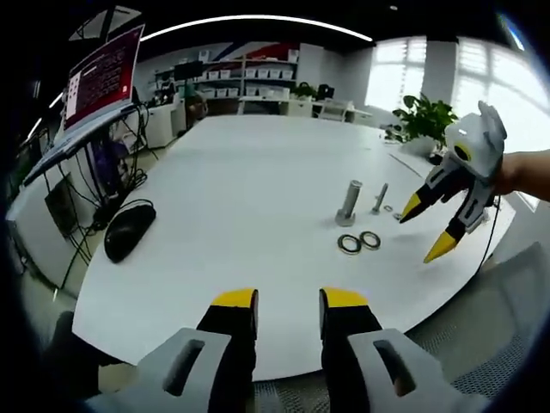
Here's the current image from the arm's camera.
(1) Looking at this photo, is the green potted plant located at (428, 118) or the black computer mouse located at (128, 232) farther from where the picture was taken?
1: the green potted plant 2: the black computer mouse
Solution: 1
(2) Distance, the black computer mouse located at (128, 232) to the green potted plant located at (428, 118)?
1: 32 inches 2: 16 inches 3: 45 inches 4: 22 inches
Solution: 3
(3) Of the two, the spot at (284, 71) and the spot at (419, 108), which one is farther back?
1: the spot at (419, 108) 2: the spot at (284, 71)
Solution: 2
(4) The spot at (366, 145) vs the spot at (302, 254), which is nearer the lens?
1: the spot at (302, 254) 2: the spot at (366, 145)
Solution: 1
